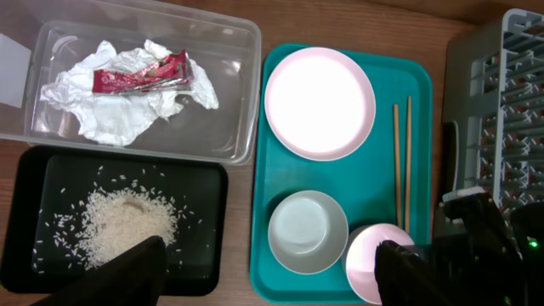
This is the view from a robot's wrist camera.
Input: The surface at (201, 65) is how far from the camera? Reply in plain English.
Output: 43.6cm.
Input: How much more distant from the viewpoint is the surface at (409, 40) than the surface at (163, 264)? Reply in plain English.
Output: It's 41.5cm farther away.
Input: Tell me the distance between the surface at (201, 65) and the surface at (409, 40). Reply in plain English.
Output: roughly 38.0cm
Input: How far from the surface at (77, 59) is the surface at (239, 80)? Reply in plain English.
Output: approx 24.0cm
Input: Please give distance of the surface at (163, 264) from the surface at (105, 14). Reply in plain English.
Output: Around 40.0cm, point to point.
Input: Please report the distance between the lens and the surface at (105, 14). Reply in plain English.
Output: Somewhere near 36.7cm.
